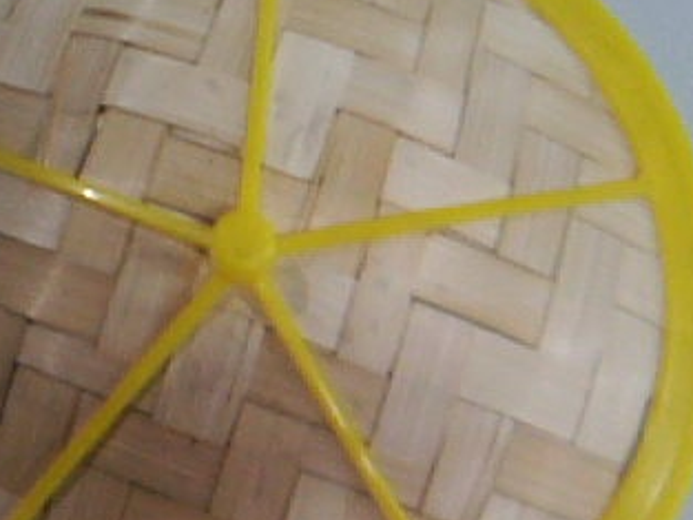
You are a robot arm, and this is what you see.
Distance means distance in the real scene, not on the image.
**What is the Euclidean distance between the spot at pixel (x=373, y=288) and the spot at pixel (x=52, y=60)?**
92 mm

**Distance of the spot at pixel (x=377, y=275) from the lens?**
240 mm

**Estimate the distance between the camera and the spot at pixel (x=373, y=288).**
239 mm

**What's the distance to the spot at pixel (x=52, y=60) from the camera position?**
251 mm

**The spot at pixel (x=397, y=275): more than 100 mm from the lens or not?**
yes

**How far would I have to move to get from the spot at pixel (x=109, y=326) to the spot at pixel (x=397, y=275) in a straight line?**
64 mm

